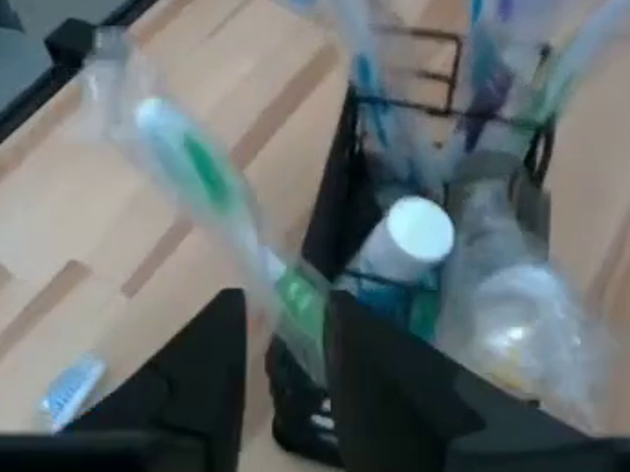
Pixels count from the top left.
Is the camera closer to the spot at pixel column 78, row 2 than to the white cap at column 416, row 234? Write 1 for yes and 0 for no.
0
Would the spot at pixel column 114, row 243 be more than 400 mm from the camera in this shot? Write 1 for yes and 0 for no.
0
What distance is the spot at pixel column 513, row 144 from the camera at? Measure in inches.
approx. 8.8 in
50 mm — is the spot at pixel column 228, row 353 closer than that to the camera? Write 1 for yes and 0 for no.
0
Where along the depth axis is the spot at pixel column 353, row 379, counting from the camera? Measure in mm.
approx. 85 mm
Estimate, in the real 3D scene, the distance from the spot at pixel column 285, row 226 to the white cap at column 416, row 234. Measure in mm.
approx. 128 mm
